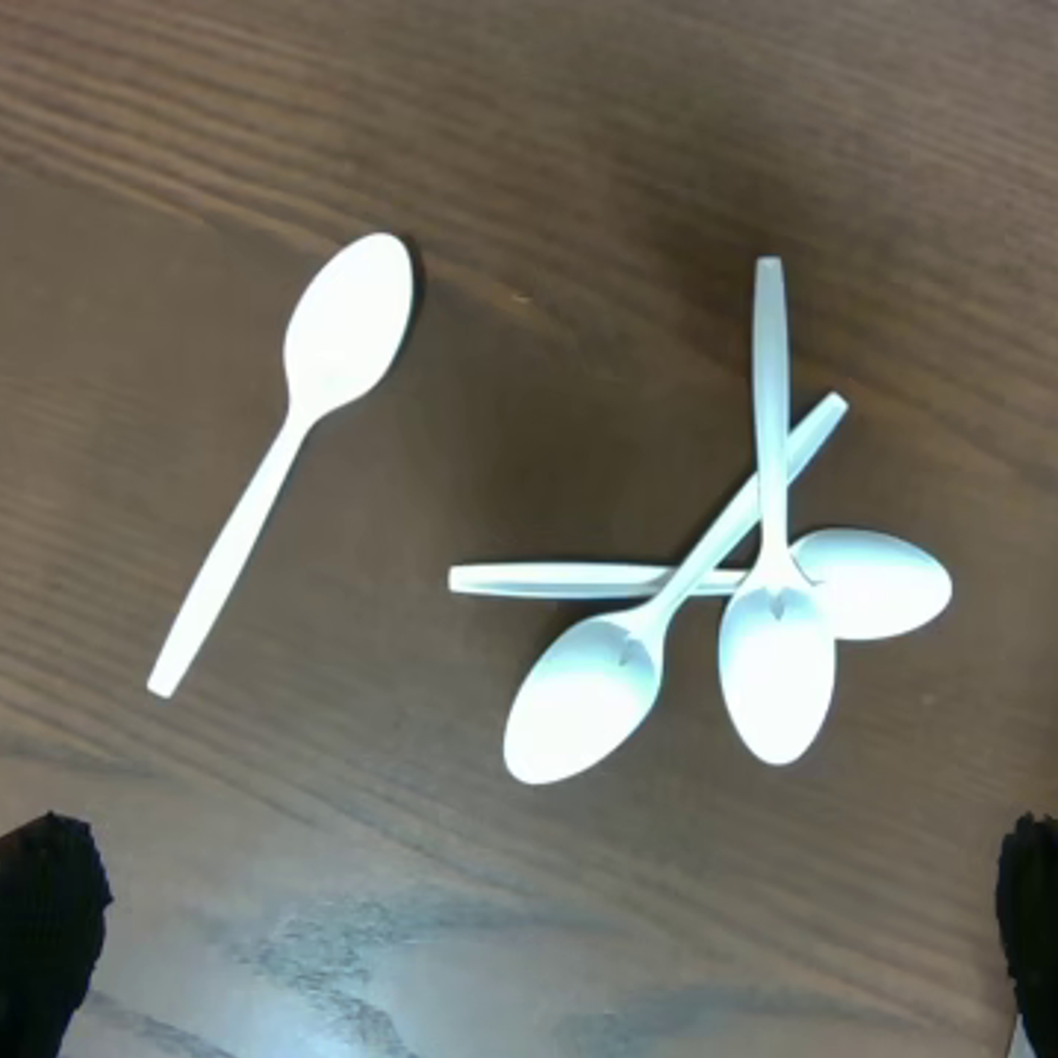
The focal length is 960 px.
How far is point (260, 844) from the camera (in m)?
0.30
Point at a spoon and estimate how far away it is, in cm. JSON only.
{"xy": [346, 325], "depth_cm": 32.3}
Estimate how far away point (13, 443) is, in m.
0.32
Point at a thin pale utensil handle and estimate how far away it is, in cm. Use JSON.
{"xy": [817, 425], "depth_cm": 33.0}
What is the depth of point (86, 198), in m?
0.34
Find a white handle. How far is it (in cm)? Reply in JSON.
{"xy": [216, 579], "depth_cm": 31.6}
